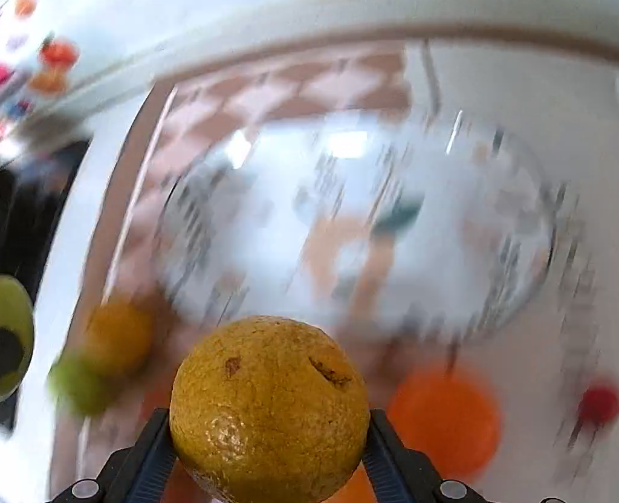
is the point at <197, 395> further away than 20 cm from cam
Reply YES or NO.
NO
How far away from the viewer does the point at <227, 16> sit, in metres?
0.353 m
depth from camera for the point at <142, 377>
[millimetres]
254 mm
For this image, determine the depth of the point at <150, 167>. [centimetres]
35.0 cm
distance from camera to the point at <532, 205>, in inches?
7.8 in
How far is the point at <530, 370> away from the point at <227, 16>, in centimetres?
42.9 cm
